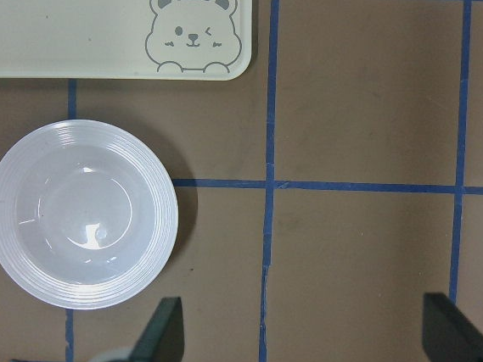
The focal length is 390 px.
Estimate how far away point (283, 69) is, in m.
0.48
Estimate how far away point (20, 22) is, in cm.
47.1
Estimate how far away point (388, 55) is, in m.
0.49
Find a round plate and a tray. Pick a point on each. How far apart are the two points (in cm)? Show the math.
Round plate: pixel (88, 210), depth ≈ 48.3 cm
Tray: pixel (98, 18), depth ≈ 47.3 cm
Gap in the image plane ≈ 23.5 cm
Depth gap = 48.3 − 47.3 = 1.0 cm
Distance = √(gap in the image plane² + depth gap²) = √(23.5² + 1.0²) = 23.5 cm
